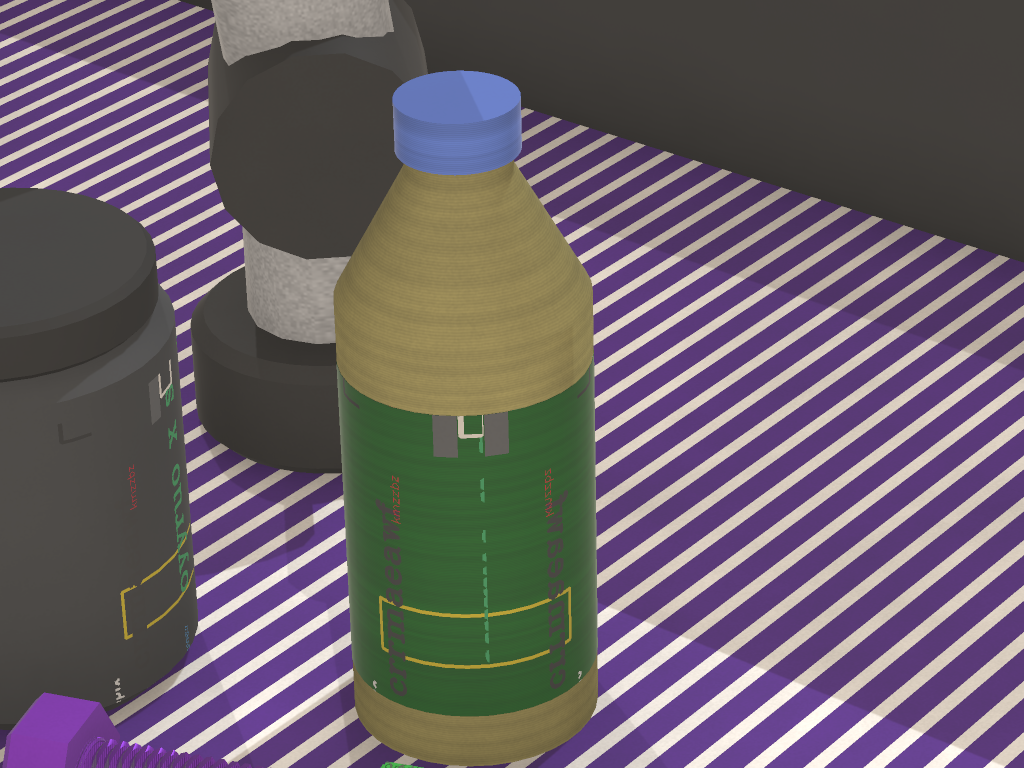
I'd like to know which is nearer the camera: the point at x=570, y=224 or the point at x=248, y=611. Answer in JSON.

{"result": "point at x=248, y=611"}

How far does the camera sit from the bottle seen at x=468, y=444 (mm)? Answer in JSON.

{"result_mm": 832}

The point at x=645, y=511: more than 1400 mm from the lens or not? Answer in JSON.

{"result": false}

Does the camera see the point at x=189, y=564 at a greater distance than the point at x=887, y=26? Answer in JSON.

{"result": false}

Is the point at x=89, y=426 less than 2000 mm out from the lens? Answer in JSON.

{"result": true}

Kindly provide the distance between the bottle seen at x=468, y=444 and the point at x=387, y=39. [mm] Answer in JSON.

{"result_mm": 175}

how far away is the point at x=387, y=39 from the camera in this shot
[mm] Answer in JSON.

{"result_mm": 966}

